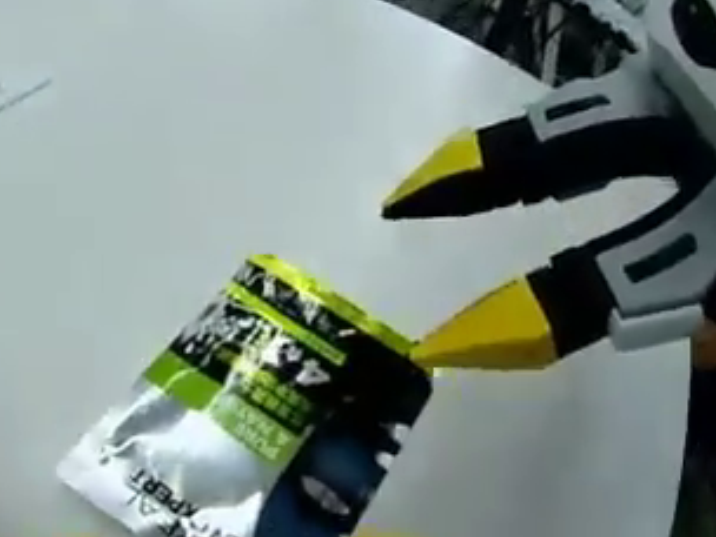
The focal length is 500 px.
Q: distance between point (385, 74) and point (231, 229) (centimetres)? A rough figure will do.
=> 27 centimetres
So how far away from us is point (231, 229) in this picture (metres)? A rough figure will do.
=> 0.28 metres
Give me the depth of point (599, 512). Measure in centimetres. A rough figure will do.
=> 24 centimetres
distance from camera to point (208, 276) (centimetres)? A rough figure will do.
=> 25 centimetres
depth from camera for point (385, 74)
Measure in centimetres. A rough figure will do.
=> 46 centimetres
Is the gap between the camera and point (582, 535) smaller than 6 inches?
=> no
